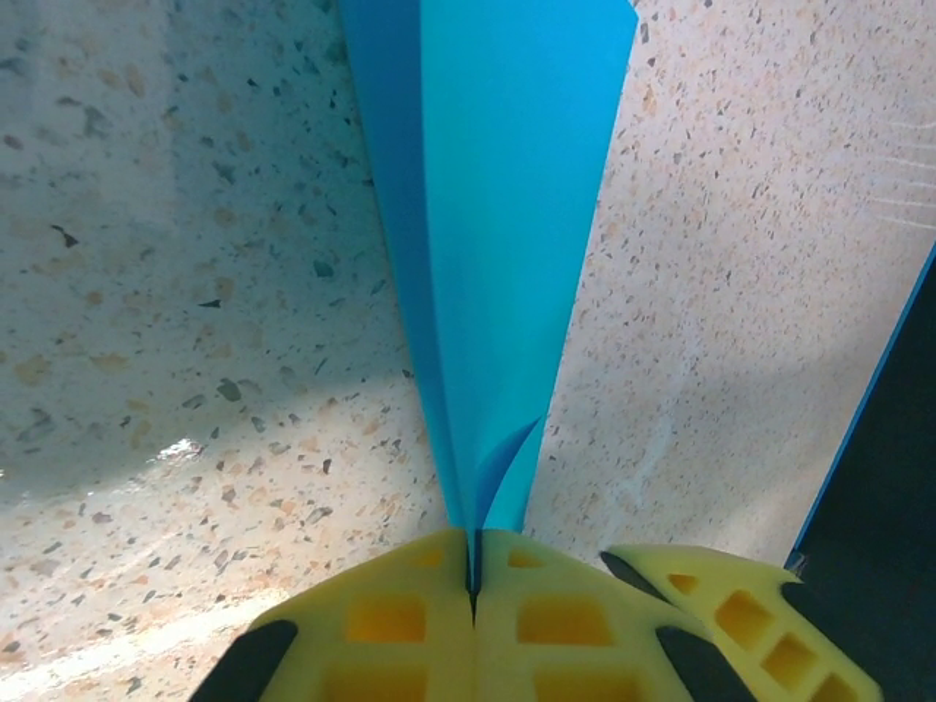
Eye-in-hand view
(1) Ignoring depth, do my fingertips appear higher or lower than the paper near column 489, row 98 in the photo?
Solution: lower
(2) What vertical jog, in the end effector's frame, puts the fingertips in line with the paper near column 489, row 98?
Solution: up by 7 centimeters
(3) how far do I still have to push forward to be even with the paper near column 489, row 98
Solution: 5 centimeters
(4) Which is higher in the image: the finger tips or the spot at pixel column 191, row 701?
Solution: the finger tips
